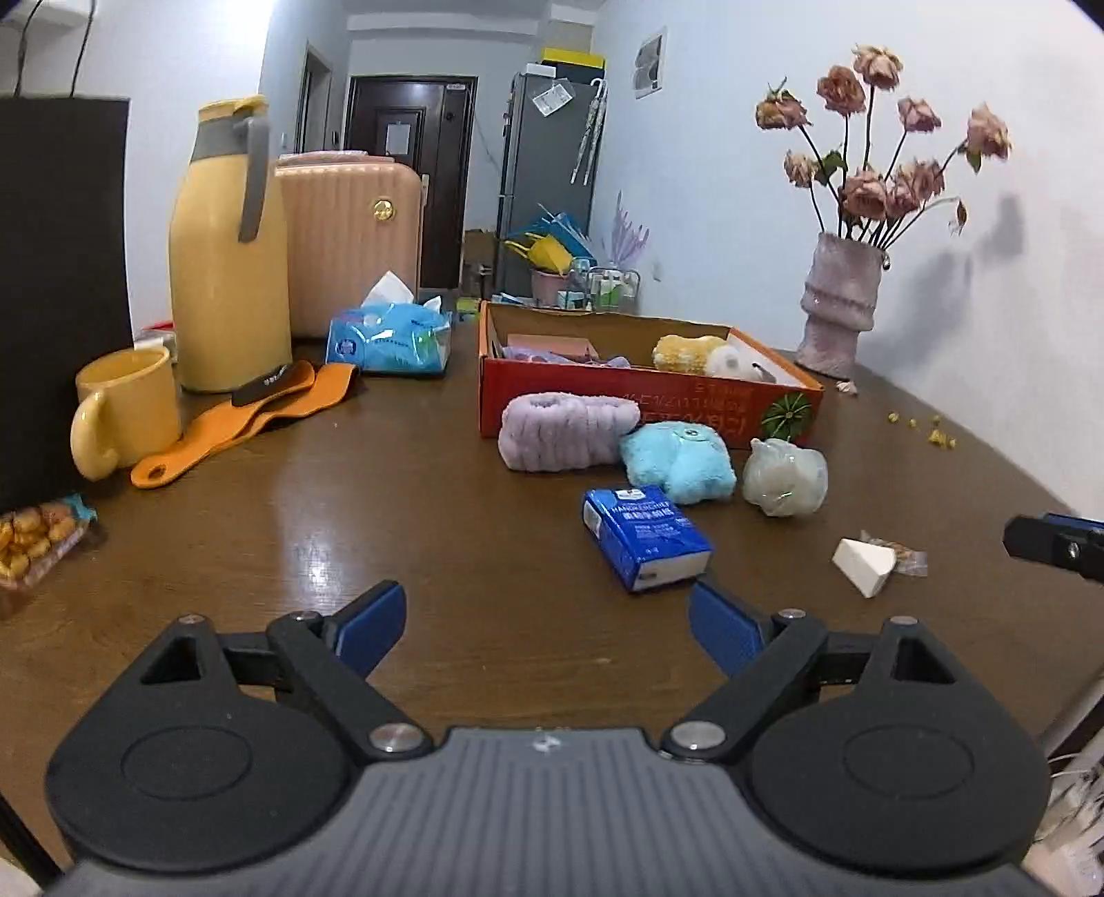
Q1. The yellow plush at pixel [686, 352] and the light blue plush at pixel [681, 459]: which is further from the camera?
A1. The yellow plush

